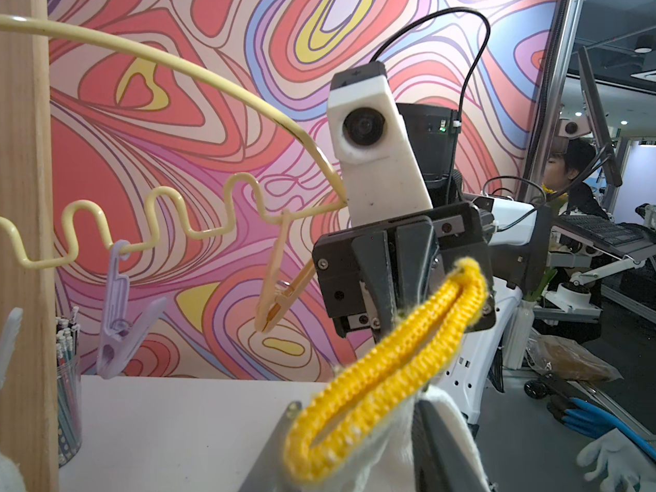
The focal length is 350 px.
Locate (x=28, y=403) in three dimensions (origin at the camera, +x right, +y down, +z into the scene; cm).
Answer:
(-27.8, 13.7, 36.3)

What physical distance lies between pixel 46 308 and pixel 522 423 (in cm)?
80.0

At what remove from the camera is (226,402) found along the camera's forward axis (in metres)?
0.693

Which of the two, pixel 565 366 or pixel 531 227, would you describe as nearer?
pixel 531 227

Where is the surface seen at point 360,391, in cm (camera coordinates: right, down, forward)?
(0.8, 3.3, 8.6)

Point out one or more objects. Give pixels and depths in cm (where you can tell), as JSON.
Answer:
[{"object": "cuff", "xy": [376, 365], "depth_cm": 8.9}, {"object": "free clip", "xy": [118, 311]}, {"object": "pale yellow hanger", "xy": [161, 60]}]

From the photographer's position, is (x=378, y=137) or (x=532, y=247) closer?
(x=378, y=137)

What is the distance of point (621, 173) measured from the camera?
53.0 centimetres

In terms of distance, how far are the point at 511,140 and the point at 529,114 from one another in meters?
0.065

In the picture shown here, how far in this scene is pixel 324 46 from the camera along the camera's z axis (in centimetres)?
63.9

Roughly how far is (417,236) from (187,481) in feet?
1.791

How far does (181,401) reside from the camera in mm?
689

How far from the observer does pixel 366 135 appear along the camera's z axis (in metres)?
0.171

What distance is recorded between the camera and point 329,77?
653 mm

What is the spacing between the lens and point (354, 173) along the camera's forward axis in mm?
192

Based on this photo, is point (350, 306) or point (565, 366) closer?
point (350, 306)

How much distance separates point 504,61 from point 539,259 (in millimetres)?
424

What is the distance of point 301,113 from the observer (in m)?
0.669
